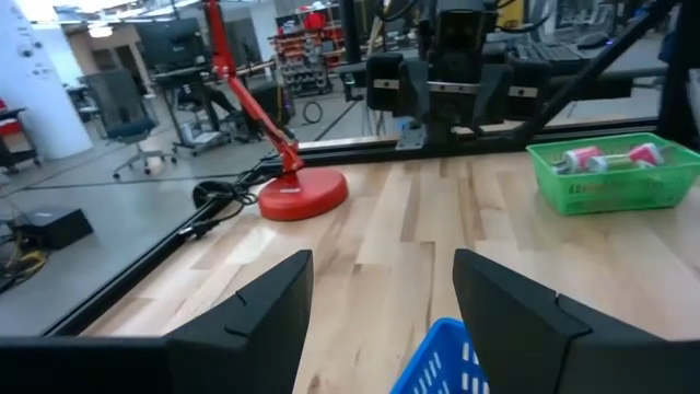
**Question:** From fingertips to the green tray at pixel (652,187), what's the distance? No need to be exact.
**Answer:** 419mm

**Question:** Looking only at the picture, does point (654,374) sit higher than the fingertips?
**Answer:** no

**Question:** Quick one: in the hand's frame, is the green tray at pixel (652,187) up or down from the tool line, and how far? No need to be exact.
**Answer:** 62mm down

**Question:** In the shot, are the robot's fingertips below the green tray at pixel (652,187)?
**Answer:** yes

